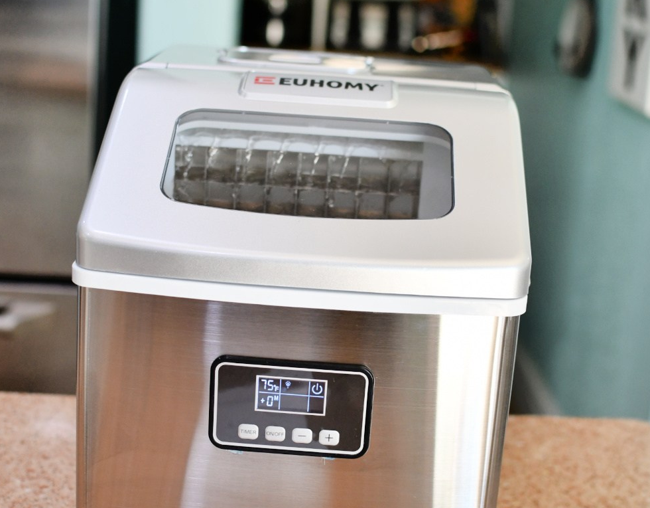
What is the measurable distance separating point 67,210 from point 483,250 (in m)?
1.09

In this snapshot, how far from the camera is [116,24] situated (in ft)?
4.62

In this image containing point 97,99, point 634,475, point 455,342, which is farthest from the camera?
point 97,99

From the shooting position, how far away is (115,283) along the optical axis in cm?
54

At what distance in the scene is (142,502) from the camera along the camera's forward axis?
1.92 ft

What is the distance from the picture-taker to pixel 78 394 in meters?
0.57

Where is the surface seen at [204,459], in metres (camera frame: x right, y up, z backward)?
(-0.09, -0.15, -0.57)

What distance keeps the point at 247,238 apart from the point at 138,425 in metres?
0.16

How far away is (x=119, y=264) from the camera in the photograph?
537 millimetres

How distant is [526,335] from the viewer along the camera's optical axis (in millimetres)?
2641

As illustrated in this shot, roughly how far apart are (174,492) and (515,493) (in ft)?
1.11

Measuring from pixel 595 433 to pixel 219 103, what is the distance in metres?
0.53

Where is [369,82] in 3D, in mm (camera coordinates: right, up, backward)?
(36, 140, -662)

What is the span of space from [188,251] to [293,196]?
18 centimetres

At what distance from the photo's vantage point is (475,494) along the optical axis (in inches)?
22.8

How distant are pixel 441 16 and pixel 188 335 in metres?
2.84

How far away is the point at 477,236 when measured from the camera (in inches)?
21.6

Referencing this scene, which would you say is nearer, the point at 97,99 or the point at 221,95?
the point at 221,95

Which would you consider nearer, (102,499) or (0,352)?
(102,499)

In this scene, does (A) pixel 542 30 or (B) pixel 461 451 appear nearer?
(B) pixel 461 451

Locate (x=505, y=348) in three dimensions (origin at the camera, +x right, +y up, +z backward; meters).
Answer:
(0.12, -0.06, -0.55)

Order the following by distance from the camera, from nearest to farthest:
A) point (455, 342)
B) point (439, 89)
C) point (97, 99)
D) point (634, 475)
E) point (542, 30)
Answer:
point (455, 342), point (439, 89), point (634, 475), point (97, 99), point (542, 30)

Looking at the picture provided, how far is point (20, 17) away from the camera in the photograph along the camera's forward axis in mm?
1352
